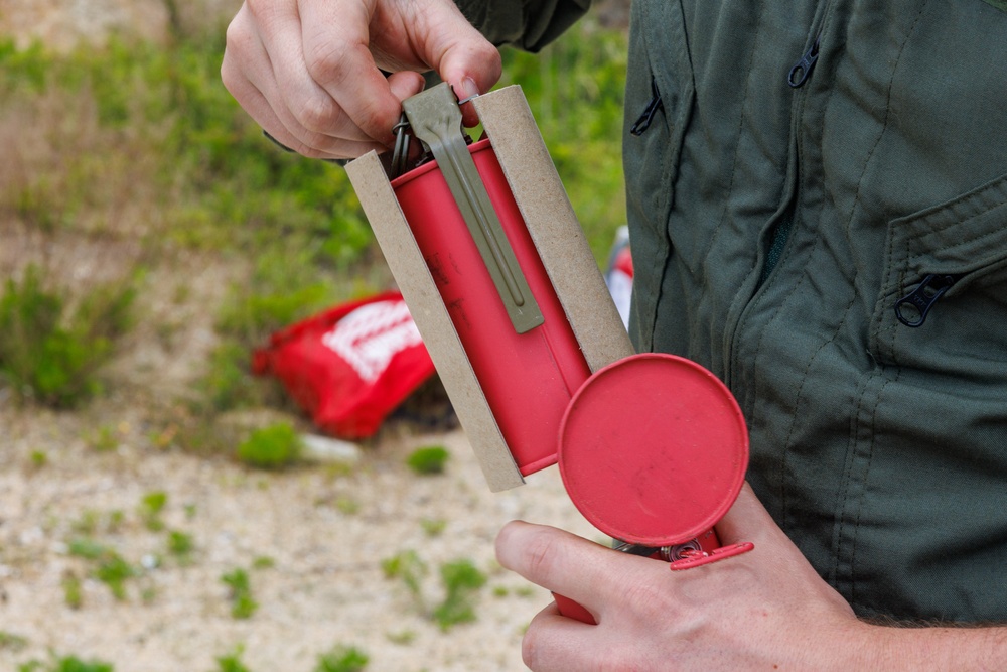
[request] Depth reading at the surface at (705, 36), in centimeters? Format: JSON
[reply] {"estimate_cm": 53.2}
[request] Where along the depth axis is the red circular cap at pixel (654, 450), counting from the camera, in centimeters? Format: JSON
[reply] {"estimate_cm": 47.2}
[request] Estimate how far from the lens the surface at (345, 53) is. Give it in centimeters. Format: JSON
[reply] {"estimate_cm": 50.1}
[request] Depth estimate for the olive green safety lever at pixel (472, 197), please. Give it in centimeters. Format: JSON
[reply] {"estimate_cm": 48.9}
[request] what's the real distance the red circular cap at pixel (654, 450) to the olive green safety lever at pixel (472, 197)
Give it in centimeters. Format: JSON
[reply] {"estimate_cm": 10.6}
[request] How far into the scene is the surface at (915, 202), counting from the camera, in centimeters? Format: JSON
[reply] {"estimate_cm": 46.6}
